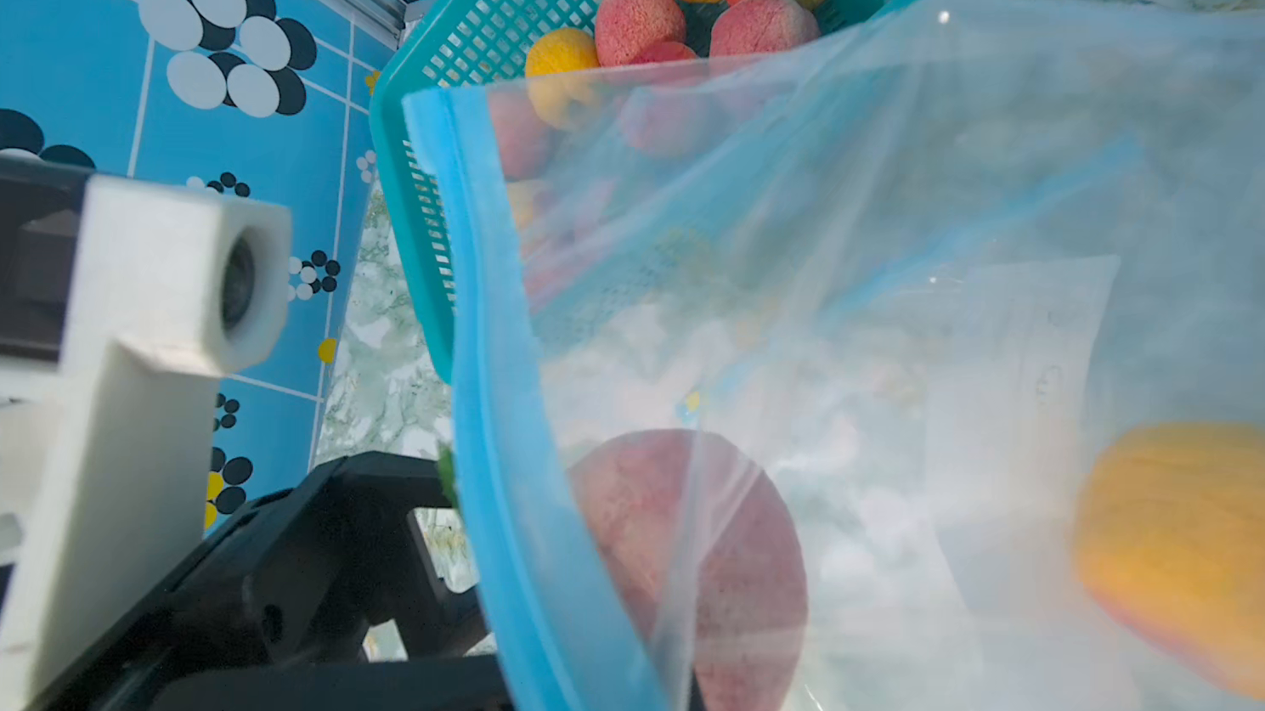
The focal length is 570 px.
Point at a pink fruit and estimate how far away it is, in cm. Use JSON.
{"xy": [637, 19], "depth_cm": 37.3}
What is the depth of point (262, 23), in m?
0.571
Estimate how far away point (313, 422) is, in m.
0.651
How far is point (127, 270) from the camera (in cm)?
9.4
